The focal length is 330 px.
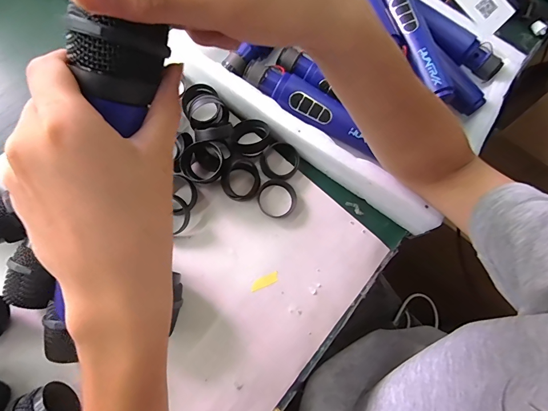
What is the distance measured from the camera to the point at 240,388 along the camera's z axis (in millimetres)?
318

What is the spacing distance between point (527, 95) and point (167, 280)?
82.9 cm

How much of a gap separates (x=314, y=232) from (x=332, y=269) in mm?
45

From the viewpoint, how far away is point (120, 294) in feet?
0.498

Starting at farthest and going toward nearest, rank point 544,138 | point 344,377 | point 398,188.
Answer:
1. point 544,138
2. point 344,377
3. point 398,188

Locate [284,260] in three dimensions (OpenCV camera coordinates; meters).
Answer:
(0.011, 0.059, 0.364)

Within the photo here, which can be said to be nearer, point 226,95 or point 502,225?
point 502,225

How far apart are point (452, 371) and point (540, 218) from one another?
0.154 meters

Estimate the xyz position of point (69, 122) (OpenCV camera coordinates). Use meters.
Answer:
(-0.085, -0.035, 0.135)

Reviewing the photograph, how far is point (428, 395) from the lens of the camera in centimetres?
32.4

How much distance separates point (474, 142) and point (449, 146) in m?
0.136

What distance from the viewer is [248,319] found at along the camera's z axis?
33.8 centimetres

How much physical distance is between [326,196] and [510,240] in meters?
0.179

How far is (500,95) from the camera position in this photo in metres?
0.428

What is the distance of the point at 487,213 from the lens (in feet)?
0.922

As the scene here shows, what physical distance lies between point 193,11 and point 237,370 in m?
0.302

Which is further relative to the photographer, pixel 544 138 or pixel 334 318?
pixel 544 138

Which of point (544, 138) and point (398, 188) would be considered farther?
point (544, 138)

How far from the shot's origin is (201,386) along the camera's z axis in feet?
1.035

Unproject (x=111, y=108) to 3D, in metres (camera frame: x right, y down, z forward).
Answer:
(-0.079, -0.047, 0.159)

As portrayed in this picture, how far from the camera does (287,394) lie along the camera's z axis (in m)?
0.326

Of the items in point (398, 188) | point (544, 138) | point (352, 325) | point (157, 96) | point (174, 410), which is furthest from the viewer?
point (544, 138)

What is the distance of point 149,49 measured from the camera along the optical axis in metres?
0.159
